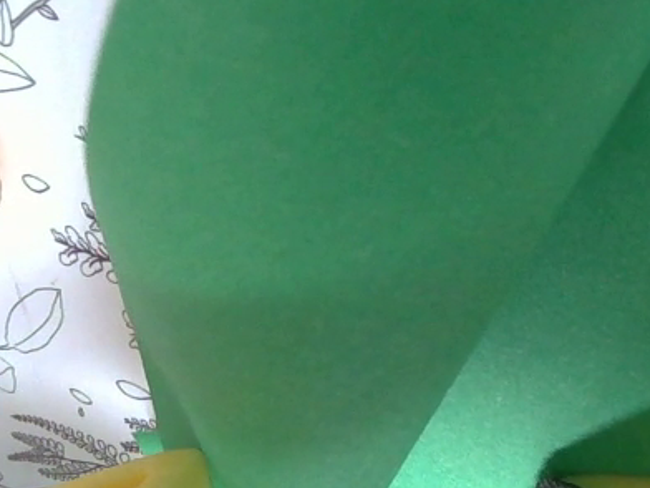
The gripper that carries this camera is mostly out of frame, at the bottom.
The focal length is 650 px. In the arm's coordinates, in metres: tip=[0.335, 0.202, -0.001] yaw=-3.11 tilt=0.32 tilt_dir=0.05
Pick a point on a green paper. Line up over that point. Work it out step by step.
Green paper: at (378, 45)
Spot straight below the gripper: (402, 472)
Error right in the image ≈ -0.001 m
Error up in the image ≈ 0.060 m
Image right, in the arm's axes = (cos(yaw), sin(yaw)) = (cos(-3.11), sin(-3.11)) = (-1.000, -0.032)
Image up, in the arm's axes = (-sin(yaw), cos(yaw)) = (0.032, -1.000)
Move = error right × image right + error up × image up = -0.001 × (-1.000, -0.032) + 0.060 × (0.032, -1.000) = (0.003, -0.060) m
Goal = tip + move = (0.335, 0.202) + (0.003, -0.060) = (0.338, 0.142) m
Length of the move = √(0.003² + (-0.060)²) = 0.060 m
Already lined up (within 0.02 m)? 0.060 ≥ 0.02, so no
